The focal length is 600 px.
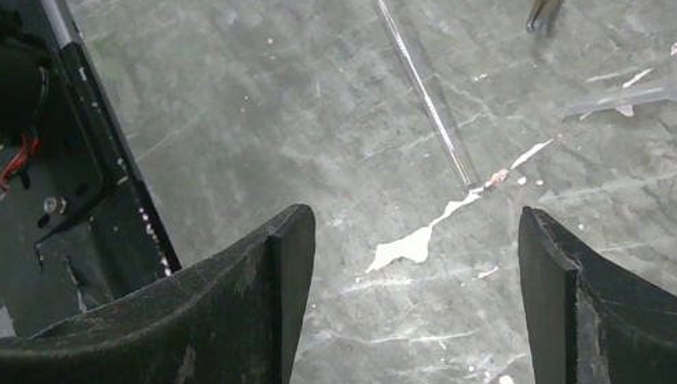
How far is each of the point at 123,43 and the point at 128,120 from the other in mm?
55

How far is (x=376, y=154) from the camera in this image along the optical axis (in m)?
0.325

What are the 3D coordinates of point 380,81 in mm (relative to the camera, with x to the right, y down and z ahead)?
(24, -61, 328)

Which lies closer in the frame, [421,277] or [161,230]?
[421,277]

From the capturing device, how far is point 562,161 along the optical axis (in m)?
0.277

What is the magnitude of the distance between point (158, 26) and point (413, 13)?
0.589 ft

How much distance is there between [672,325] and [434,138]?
246 millimetres

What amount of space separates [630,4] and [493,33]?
0.070m

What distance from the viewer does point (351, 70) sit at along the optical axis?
337mm

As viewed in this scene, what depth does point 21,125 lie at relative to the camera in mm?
422

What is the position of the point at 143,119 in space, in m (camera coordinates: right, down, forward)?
(-0.122, -0.048, 0.405)

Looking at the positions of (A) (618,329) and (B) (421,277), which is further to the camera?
(B) (421,277)

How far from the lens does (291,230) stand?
0.138 m

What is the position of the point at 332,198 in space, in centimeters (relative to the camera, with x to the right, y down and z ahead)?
(-0.2, 0.3, 33.4)

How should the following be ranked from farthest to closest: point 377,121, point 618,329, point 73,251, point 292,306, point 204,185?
1. point 73,251
2. point 204,185
3. point 377,121
4. point 292,306
5. point 618,329

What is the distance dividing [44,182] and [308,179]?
0.622 feet

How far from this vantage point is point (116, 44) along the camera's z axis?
1.392ft

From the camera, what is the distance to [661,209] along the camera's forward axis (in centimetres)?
25.4

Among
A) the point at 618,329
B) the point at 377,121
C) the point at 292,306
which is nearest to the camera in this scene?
the point at 618,329

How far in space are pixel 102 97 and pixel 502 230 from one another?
286 millimetres

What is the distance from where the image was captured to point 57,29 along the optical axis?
0.448 meters

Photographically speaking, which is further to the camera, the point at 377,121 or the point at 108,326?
the point at 377,121

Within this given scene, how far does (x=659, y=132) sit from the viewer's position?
257 millimetres
